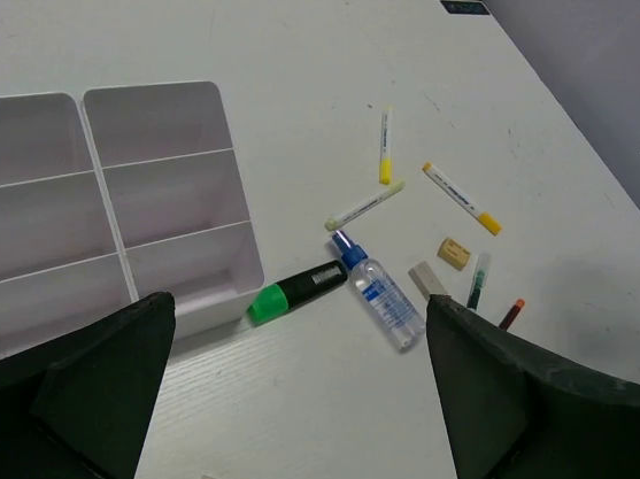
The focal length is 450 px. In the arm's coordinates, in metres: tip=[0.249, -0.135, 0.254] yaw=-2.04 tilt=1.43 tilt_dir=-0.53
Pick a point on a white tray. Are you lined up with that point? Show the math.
White tray: pixel (105, 202)
Where the gripper would land, going straight down: (194, 423)
Offset right in the picture ≈ -0.087 m
Offset up in the picture ≈ 0.112 m
Picture right, in the arm's axes = (cos(yaw), sin(yaw)) = (cos(-2.04), sin(-2.04)) = (-0.452, -0.892)
Picture up, in the arm's axes = (-sin(yaw), cos(yaw)) = (0.892, -0.452)
Move = offset right · picture right + offset up · picture up = -0.087 · (-0.452, -0.892) + 0.112 · (0.892, -0.452) = (0.139, 0.027) m
New position = tip + move = (0.249, -0.135) + (0.139, 0.027) = (0.388, -0.108) m
Length of the move = √(0.139² + 0.027²) = 0.142 m
Lined up (within 0.02 m)? 0.142 ≥ 0.02, so no
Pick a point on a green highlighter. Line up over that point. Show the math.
Green highlighter: pixel (303, 287)
Where the gripper would land, going straight down: (194, 423)
Offset right in the picture ≈ 0.080 m
Offset up in the picture ≈ 0.123 m
Picture right, in the arm's axes = (cos(yaw), sin(yaw)) = (cos(-2.04), sin(-2.04)) = (-0.452, -0.892)
Picture up, in the arm's axes = (-sin(yaw), cos(yaw)) = (0.892, -0.452)
Move = offset right · picture right + offset up · picture up = 0.080 · (-0.452, -0.892) + 0.123 · (0.892, -0.452) = (0.074, -0.127) m
New position = tip + move = (0.249, -0.135) + (0.074, -0.127) = (0.323, -0.262) m
Length of the move = √(0.074² + (-0.127)²) = 0.147 m
Lined up already (within 0.02 m)? 0.147 ≥ 0.02, so no
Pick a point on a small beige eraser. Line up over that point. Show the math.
Small beige eraser: pixel (452, 250)
Where the gripper would land, going straight down: (194, 423)
Offset right in the picture ≈ 0.253 m
Offset up in the picture ≈ 0.197 m
Picture right, in the arm's axes = (cos(yaw), sin(yaw)) = (cos(-2.04), sin(-2.04)) = (-0.452, -0.892)
Picture up, in the arm's axes = (-sin(yaw), cos(yaw)) = (0.892, -0.452)
Move = offset right · picture right + offset up · picture up = 0.253 · (-0.452, -0.892) + 0.197 · (0.892, -0.452) = (0.061, -0.315) m
New position = tip + move = (0.249, -0.135) + (0.061, -0.315) = (0.310, -0.450) m
Length of the move = √(0.061² + (-0.315)²) = 0.321 m
Lined up already (within 0.02 m)? 0.321 ≥ 0.02, so no
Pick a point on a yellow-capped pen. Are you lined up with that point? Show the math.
Yellow-capped pen: pixel (385, 156)
Where the gripper would land, going straight down: (194, 423)
Offset right in the picture ≈ 0.180 m
Offset up in the picture ≈ 0.315 m
Picture right, in the arm's axes = (cos(yaw), sin(yaw)) = (cos(-2.04), sin(-2.04)) = (-0.452, -0.892)
Picture up, in the arm's axes = (-sin(yaw), cos(yaw)) = (0.892, -0.452)
Move = offset right · picture right + offset up · picture up = 0.180 · (-0.452, -0.892) + 0.315 · (0.892, -0.452) = (0.200, -0.303) m
New position = tip + move = (0.249, -0.135) + (0.200, -0.303) = (0.449, -0.438) m
Length of the move = √(0.200² + (-0.303)²) = 0.363 m
Lined up (within 0.02 m)? 0.363 ≥ 0.02, so no
